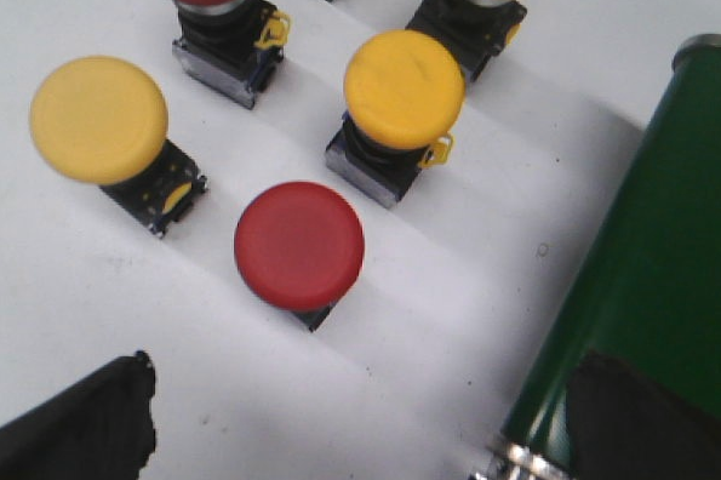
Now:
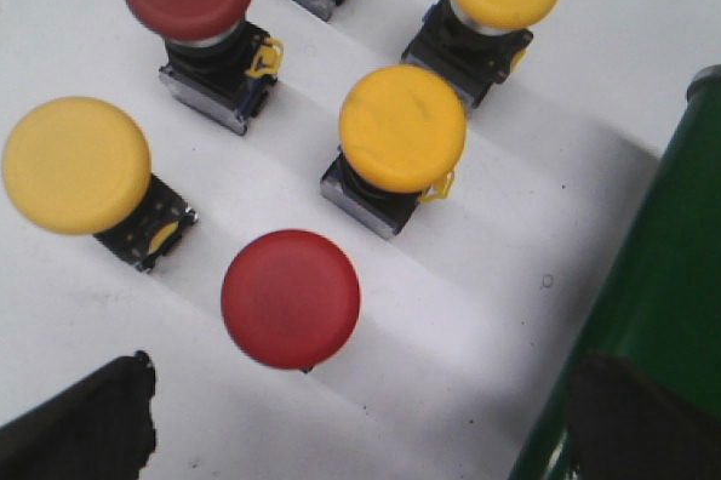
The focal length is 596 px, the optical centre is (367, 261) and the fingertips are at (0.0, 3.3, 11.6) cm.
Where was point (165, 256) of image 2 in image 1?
[177, 222]
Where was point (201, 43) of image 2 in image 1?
[213, 9]
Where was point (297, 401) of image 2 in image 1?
[303, 362]
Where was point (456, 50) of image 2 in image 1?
[454, 23]
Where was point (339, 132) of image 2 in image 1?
[344, 94]
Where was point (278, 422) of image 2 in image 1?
[284, 381]
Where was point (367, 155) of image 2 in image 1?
[370, 113]
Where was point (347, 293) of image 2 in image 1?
[352, 241]
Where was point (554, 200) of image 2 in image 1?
[548, 173]
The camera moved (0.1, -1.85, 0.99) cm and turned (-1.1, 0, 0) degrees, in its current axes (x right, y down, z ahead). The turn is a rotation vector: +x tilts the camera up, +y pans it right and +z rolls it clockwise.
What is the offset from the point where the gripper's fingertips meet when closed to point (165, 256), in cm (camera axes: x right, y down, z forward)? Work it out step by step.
Match in image 1: (177, 222)
Lens distortion: small
With the camera's turn undone = (177, 222) rotated by (1.1, 0, 0) degrees = (177, 210)
Disparity in y = 210 - 256 = -46 px
Pixels from centre = 210 - 261 = -51 px
Depth = (focal length × move down - pixels from centre × move ahead) / disparity = (596 × (-1.85) - (-51) × 0.99) / (-46) = (-1102.6 - (-50.49)) / (-46) = -1052.11 / (-46) = 22.9 cm
Right of the camera = (x - centre x) × depth / focal length = (165 - 367) × 22.9 / 596 = -7.8 cm
Down from the camera = (y - centre y) × depth / focal length = (256 - 261) × 22.9 / 596 = -0.2 cm
From the fingertips = (right, down, depth) - fingertips = (-7.8, -0.2, 22.9) - (0.0, 3.3, 11.6) = (-7.8, -3.5, 11.3) cm
Between the fingers? no
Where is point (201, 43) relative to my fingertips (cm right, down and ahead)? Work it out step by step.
Match in image 1: (213, 9)
Lens distortion: small
With the camera's turn undone = (213, 9) rotated by (1.1, 0, 0) degrees = (212, -5)
Disparity in y = -5 - 43 = -48 px
Pixels from centre = -5 - 261 = -266 px
Depth = (focal length × move down - pixels from centre × move ahead) / disparity = (596 × (-1.85) - (-266) × 0.99) / (-48) = (-1102.6 - (-263.34)) / (-48) = -839.26 / (-48) = 17.5 cm
Right of the camera = (x - centre x) × depth / focal length = (201 - 367) × 17.5 / 596 = -4.9 cm
Down from the camera = (y - centre y) × depth / focal length = (43 - 261) × 17.5 / 596 = -6.4 cm
From the fingertips = (right, down, depth) - fingertips = (-4.9, -6.4, 17.5) - (0.0, 3.3, 11.6) = (-4.9, -9.7, 5.9) cm
Between the fingers? no
